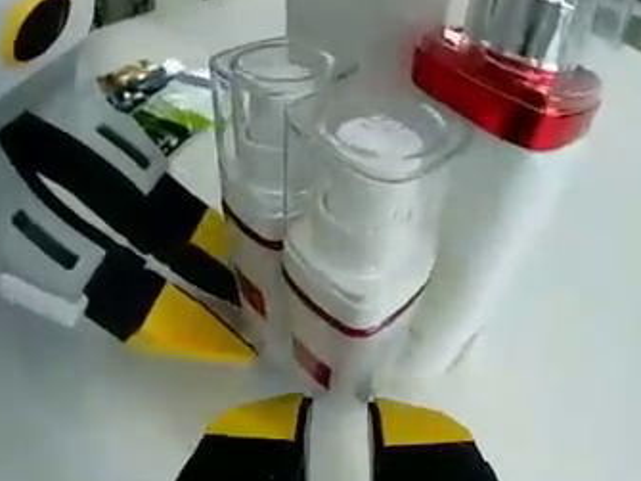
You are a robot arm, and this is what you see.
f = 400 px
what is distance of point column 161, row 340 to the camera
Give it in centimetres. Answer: 12.4
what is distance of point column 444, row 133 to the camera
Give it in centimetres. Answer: 7.4
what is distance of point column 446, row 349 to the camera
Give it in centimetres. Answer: 12.8
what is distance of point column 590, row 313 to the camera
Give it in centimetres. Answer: 18.0
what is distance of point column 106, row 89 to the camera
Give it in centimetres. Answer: 32.4
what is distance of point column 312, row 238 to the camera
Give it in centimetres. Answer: 8.1
